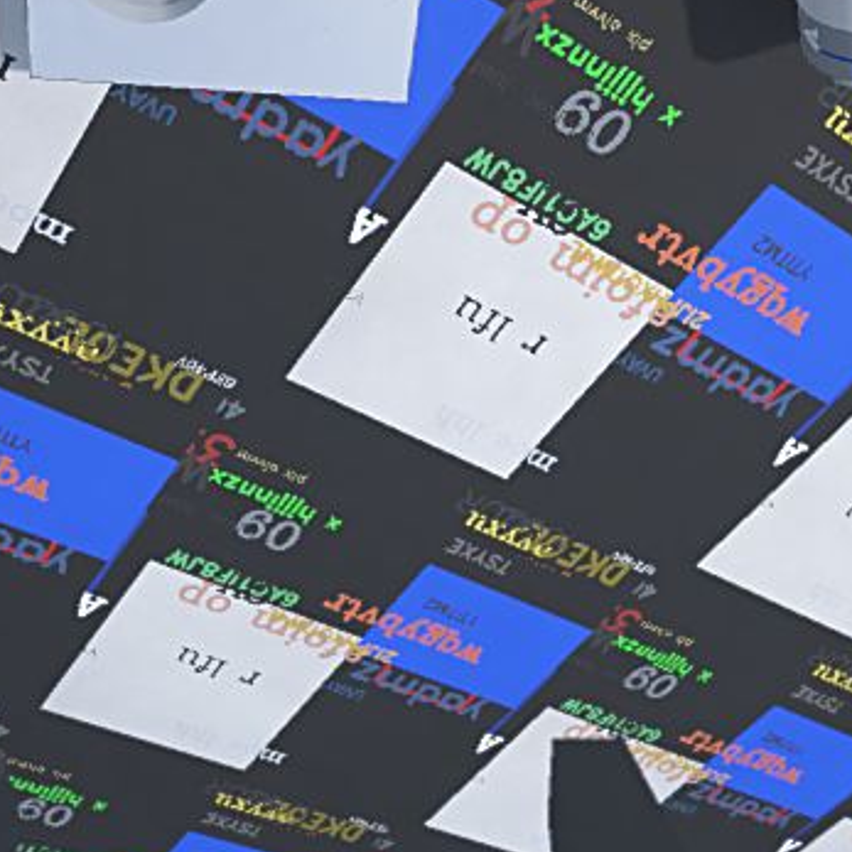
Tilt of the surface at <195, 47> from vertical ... 90°
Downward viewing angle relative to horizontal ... 50°
